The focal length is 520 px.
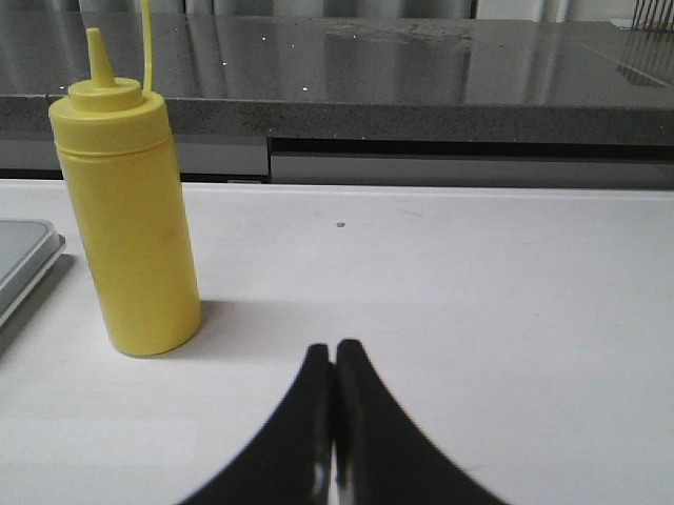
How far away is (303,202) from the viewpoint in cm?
54.4

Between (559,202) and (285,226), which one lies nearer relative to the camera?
(285,226)

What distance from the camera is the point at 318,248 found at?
46.5 centimetres

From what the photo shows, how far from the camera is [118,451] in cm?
28.2

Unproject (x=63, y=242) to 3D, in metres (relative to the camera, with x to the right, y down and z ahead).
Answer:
(-0.224, 0.002, 0.433)

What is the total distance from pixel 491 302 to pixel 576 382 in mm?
88

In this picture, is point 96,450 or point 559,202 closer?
point 96,450

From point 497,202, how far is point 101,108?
0.403 metres

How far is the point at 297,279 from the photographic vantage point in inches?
16.70

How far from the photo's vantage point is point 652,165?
568 millimetres

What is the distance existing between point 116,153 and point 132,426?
153mm

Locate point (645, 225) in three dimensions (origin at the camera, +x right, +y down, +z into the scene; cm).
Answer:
(30.1, -1.4, 50.7)

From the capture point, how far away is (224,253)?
1.503 ft

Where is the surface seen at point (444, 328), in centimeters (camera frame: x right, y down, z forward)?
(7.9, 6.3, 37.2)

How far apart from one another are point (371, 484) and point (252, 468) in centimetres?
1.6

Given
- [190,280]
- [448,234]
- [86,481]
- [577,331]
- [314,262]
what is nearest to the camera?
[86,481]

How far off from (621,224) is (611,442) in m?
0.280

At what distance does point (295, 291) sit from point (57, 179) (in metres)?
0.354

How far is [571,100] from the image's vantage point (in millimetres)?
545

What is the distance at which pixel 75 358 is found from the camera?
0.343 m

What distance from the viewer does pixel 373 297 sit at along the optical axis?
404 millimetres

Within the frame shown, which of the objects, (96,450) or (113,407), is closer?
(96,450)

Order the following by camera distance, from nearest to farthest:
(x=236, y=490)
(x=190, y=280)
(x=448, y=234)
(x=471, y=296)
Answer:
1. (x=236, y=490)
2. (x=190, y=280)
3. (x=471, y=296)
4. (x=448, y=234)
